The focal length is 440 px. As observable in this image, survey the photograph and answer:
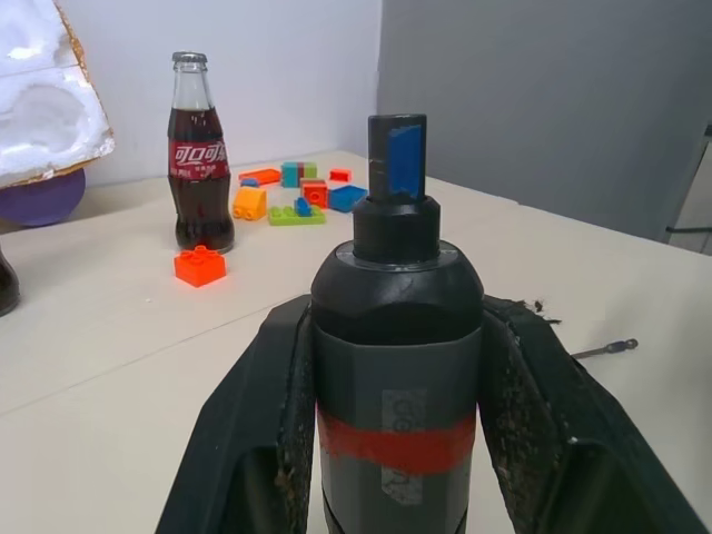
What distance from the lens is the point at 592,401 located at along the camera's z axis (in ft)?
0.205

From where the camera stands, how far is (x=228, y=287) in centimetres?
39.4

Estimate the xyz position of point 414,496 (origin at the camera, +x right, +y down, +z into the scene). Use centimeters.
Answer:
(1.1, 4.3, 8.3)

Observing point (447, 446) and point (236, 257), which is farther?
point (236, 257)

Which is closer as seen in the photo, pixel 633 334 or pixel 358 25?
pixel 633 334

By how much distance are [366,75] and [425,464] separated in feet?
3.086

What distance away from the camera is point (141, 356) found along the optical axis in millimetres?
298

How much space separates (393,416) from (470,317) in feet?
0.074

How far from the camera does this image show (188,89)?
391 millimetres

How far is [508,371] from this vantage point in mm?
73

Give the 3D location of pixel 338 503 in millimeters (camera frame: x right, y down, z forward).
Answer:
(-3, 49, 90)

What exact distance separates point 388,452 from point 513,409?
0.024 metres

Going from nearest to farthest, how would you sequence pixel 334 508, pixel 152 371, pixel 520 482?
pixel 520 482, pixel 334 508, pixel 152 371

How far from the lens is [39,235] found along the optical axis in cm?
47.1

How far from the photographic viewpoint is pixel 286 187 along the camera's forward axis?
679mm

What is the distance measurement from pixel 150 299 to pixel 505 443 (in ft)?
1.154

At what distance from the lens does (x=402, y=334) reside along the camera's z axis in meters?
0.075

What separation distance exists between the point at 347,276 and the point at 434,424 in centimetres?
3.1

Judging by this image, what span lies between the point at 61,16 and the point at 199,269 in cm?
30.1

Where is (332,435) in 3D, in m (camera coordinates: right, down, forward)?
(-0.005, 0.033, 0.087)

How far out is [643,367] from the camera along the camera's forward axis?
0.310 meters

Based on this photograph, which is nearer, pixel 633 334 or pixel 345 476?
pixel 345 476

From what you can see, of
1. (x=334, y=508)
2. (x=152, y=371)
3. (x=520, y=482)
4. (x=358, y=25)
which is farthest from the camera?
(x=358, y=25)
